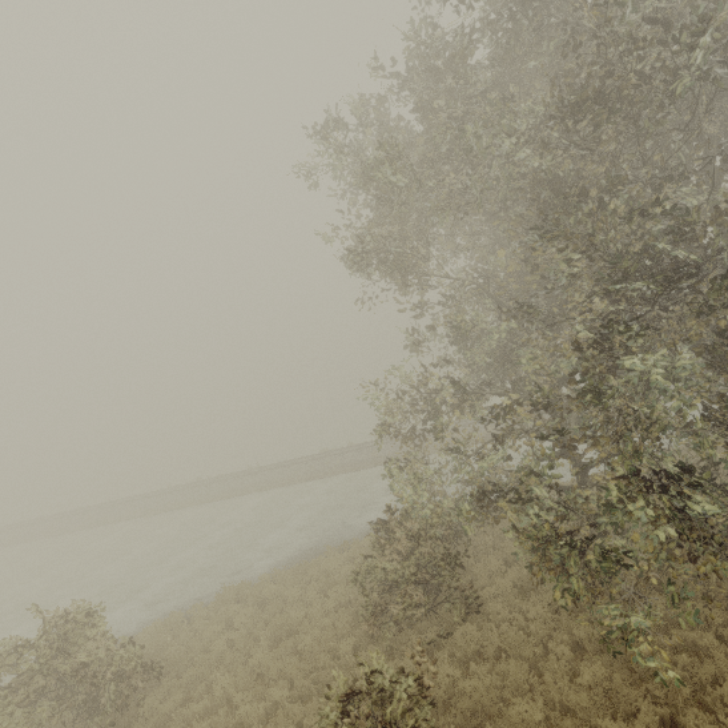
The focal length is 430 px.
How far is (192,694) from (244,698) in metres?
1.88

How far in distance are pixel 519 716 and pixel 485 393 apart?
720 centimetres

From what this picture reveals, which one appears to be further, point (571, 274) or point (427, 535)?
point (427, 535)

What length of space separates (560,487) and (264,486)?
24.0 metres

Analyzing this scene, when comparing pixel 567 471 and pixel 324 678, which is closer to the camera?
pixel 324 678

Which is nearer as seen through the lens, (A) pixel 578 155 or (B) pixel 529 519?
(A) pixel 578 155

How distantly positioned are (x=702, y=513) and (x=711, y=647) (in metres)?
4.36

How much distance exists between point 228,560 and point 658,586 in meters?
17.4

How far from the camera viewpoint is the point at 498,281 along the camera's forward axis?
1053cm

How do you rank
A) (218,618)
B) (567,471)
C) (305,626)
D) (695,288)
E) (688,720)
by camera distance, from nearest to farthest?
(695,288) → (688,720) → (305,626) → (218,618) → (567,471)

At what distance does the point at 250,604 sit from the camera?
49.1 feet

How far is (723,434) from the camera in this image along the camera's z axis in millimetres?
7601

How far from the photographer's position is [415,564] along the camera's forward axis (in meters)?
10.9

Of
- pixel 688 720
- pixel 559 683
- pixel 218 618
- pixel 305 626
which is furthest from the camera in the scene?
pixel 218 618

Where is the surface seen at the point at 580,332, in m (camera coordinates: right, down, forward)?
(4.04, -0.60, 7.87)

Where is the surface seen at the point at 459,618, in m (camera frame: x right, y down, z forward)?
(2.41, 6.37, 10.85)

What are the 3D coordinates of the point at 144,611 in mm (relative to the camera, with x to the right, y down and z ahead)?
(-8857, 9969, 17593)

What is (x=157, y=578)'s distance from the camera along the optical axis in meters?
20.9
